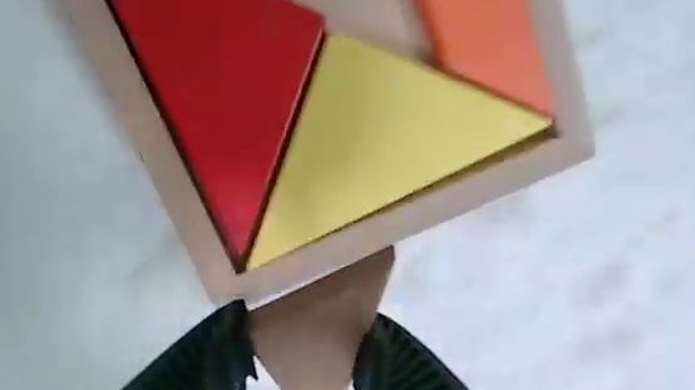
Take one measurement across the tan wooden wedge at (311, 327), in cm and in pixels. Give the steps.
True size ≈ 2.5 cm
Edge pixels: (258, 308), (359, 346)
Size in the image = √((359 − 258)² + (346 − 308)²) = 108 px
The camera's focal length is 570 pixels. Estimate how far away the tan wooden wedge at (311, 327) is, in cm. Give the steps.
Distance from the camera = focal length × true size ÷ size in the image = 570 × 2.5 ÷ 108 = 13.2 cm
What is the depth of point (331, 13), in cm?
15.2
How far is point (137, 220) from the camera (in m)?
0.17
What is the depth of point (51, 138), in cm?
15.8
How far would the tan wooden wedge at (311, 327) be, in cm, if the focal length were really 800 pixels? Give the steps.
Distance from the camera = focal length × true size ÷ size in the image = 800 × 2.5 ÷ 108 = 18.5 cm
